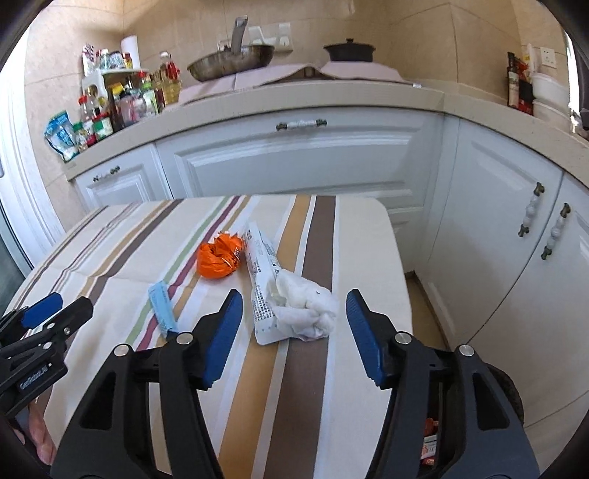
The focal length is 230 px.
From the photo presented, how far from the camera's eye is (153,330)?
173 mm

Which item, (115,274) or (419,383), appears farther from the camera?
(115,274)

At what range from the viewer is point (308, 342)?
0.160 m

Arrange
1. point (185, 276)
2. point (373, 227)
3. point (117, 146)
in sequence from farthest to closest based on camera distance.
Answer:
point (117, 146), point (373, 227), point (185, 276)

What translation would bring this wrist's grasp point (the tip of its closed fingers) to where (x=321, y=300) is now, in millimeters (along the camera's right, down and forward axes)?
(17, 5, 18)

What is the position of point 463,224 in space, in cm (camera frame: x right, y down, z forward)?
(46.5, -3.8, 50.3)

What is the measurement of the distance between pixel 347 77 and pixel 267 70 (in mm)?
217

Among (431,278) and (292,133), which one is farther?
(431,278)

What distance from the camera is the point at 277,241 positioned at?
0.868 feet

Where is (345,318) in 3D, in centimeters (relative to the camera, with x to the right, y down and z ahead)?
(4.1, 6.6, 17.4)

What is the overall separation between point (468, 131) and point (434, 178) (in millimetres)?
214

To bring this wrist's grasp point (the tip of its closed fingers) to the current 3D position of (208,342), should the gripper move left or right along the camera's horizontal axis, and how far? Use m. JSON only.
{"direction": "left", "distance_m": 0.035}

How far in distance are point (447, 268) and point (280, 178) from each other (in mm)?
582

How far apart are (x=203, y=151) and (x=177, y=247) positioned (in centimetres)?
34.3

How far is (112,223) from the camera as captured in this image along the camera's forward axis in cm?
37.6

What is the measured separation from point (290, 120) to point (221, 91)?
0.241 m

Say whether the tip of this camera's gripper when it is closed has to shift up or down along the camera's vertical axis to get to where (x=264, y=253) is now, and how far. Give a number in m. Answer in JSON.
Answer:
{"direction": "up", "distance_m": 0.022}

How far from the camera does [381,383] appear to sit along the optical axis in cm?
6.4

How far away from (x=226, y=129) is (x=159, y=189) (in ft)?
0.859

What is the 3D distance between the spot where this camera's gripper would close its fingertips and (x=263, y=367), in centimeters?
6.5

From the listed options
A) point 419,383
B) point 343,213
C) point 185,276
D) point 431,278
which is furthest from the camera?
point 431,278

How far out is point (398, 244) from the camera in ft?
2.471

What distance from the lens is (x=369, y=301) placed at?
18.4 cm

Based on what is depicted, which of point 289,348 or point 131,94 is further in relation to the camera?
point 131,94

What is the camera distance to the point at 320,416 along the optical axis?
113mm

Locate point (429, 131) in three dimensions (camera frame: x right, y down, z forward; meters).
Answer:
(0.375, -0.296, 0.502)

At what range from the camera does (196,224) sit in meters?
0.319
